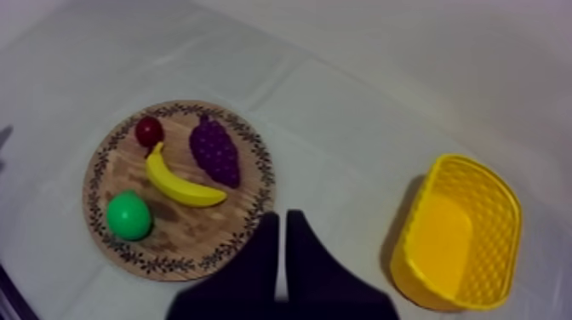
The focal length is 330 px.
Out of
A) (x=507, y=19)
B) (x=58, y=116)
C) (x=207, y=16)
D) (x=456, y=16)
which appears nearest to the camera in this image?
(x=507, y=19)

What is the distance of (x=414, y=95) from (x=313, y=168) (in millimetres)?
252

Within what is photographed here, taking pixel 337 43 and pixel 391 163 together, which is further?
pixel 337 43

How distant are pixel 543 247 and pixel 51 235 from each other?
0.88 metres

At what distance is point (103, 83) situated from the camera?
0.55 m

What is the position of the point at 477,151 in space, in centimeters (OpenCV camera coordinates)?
(36.1, -2.0, 58.5)

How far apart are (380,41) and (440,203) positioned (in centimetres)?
30.7

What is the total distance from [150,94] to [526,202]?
0.77 m

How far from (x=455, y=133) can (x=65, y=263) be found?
71.2cm

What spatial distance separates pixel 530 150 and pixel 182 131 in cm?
63.6

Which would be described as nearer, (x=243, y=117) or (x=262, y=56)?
(x=243, y=117)

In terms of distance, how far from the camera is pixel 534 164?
53.1cm

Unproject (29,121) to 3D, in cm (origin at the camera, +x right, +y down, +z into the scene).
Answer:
(-51.2, -7.7, 48.2)

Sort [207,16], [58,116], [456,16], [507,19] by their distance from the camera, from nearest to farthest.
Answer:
[507,19], [456,16], [58,116], [207,16]

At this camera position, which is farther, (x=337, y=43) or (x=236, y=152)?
(x=337, y=43)

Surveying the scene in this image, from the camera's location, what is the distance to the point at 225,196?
0.46 meters

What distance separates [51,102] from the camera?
510 mm

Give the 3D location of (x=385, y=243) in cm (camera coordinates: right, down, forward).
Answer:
(13.5, 12.5, 47.6)

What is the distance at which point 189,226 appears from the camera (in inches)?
17.53

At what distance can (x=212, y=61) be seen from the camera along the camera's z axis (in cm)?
60.8

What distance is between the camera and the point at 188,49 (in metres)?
0.62

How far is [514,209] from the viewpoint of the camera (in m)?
0.43

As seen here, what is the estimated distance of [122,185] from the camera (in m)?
0.46
